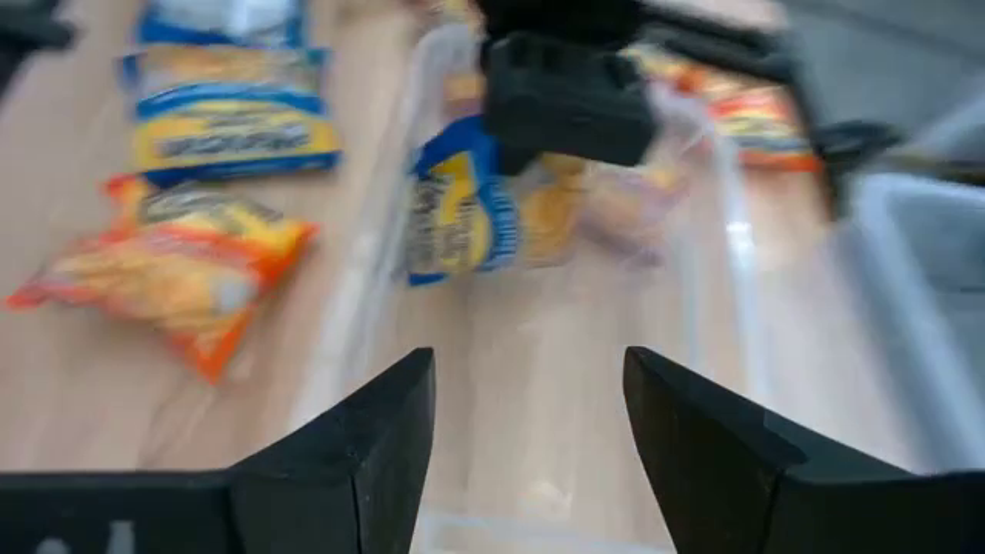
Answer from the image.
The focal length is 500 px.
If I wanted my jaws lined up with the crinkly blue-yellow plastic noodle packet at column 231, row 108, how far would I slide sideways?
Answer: 19.4cm left
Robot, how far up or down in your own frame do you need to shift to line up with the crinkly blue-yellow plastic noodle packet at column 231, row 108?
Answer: 4.6cm up
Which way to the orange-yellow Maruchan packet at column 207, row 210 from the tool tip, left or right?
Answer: left
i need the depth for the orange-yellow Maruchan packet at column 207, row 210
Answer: 29.5cm
